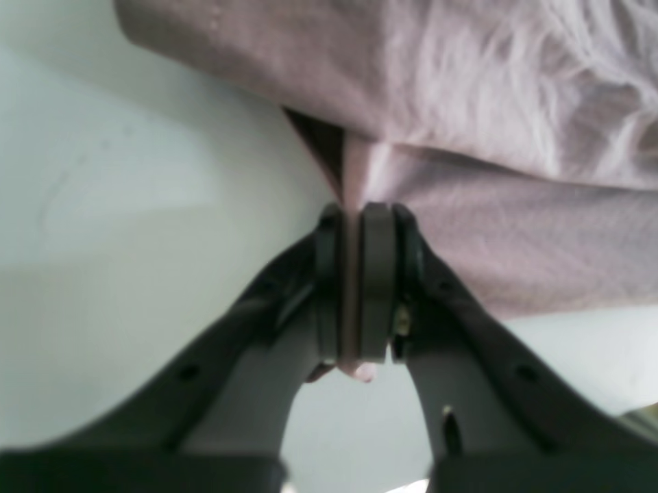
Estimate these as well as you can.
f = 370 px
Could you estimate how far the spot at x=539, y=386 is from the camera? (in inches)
2.2 inches
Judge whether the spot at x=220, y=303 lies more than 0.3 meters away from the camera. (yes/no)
No
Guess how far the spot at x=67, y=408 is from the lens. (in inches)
5.2 inches
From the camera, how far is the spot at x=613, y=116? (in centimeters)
14.5 centimeters
